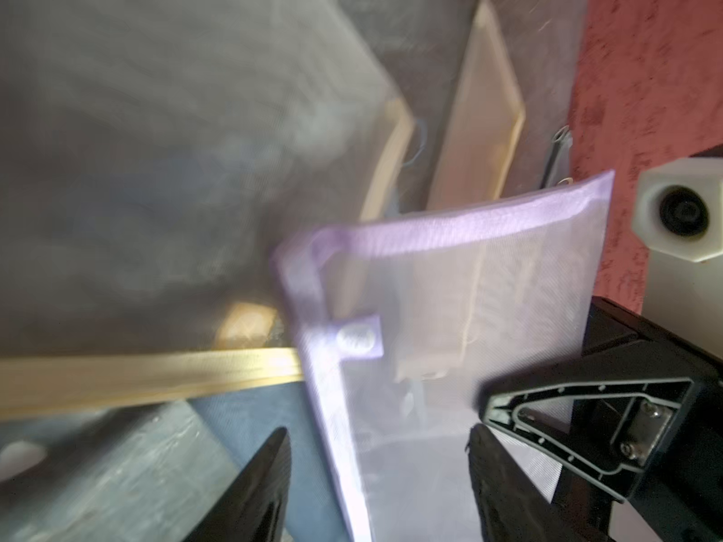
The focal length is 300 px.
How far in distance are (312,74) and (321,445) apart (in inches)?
6.35

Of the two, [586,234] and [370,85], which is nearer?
[586,234]

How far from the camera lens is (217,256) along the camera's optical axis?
0.331 feet

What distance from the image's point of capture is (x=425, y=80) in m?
0.163

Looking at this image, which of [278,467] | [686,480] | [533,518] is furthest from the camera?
[686,480]

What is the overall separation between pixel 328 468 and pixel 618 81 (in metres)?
0.637

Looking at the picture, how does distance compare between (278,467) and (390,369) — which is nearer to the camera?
(278,467)

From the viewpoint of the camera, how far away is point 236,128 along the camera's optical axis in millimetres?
96

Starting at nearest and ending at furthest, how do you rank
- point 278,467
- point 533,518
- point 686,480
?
point 533,518 < point 278,467 < point 686,480

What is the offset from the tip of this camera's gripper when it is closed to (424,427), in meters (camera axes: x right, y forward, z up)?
(0.022, 0.042, -0.017)

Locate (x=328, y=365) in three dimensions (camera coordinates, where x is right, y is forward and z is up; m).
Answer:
(-0.013, 0.124, -0.036)

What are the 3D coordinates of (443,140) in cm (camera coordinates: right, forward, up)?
(5.3, 19.1, 7.8)

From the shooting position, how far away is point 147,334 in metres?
0.091

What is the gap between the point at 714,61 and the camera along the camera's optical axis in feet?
1.250

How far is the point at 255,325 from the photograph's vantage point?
0.115m

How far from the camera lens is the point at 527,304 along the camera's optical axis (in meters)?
0.113

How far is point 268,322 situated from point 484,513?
0.090 meters

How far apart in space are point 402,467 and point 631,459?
10.0 cm

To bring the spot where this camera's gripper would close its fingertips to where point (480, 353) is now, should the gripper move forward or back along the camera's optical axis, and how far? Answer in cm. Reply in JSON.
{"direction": "forward", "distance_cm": 2.5}

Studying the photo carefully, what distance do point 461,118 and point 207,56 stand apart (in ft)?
0.544

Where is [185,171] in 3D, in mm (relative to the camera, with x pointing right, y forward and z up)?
(-49, 89, 26)

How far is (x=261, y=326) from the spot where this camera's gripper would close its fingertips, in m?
0.058

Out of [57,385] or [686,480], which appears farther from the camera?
[686,480]

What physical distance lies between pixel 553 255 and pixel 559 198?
20 mm

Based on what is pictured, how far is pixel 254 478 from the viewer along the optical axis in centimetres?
7.4

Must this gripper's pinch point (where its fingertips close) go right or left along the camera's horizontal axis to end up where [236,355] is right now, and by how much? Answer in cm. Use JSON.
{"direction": "left", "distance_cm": 4.7}

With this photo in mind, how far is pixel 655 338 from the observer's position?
130 millimetres
